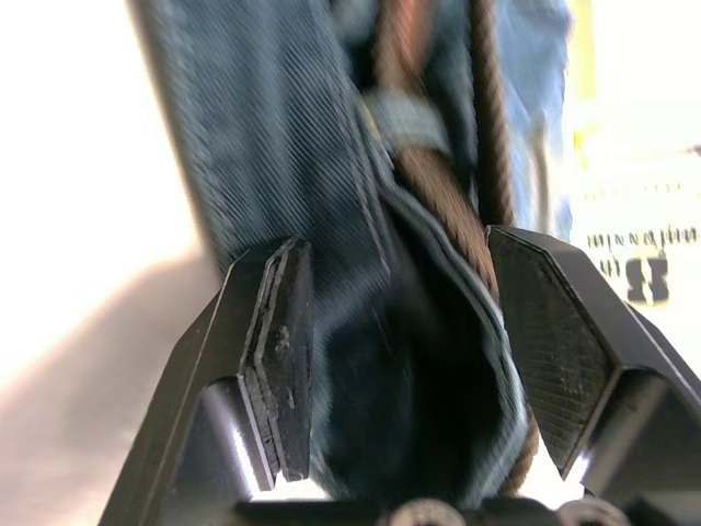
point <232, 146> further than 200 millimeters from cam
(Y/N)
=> N
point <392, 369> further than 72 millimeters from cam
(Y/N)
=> Y
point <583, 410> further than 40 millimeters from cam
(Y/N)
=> Y
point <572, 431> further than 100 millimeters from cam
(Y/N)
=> N
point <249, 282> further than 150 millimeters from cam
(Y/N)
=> N
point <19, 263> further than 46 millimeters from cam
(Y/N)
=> Y
